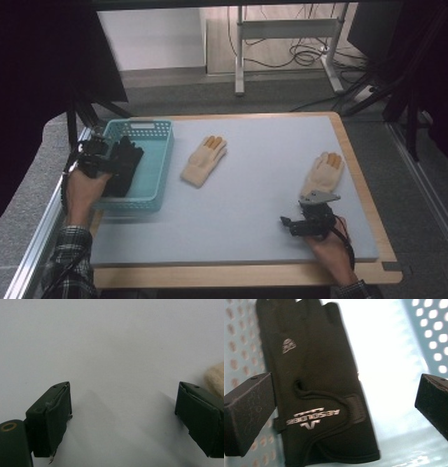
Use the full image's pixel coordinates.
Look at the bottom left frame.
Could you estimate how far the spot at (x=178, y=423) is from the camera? The z-distance from the camera to the spot at (x=178, y=423) is 10.2 cm.
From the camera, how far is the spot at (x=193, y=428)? The estimated depth of the spot at (x=193, y=428) from the camera is 7.5 cm.
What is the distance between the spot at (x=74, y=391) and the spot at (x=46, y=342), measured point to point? The spot at (x=74, y=391) and the spot at (x=46, y=342) are 5.8 cm apart.
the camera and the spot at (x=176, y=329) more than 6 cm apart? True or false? True.
